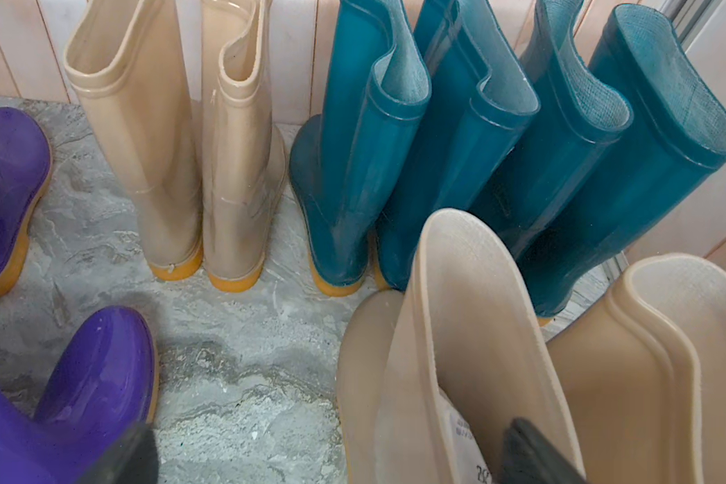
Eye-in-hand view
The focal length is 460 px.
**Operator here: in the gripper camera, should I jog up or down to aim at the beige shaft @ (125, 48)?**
Up

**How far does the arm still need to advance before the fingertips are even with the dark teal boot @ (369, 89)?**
24.4 cm

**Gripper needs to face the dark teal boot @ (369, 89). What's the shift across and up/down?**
Right: 2.3 cm; up: 0.1 cm

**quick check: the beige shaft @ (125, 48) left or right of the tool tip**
Left

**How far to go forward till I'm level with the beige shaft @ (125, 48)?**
23.8 cm

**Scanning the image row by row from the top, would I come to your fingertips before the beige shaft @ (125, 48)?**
No

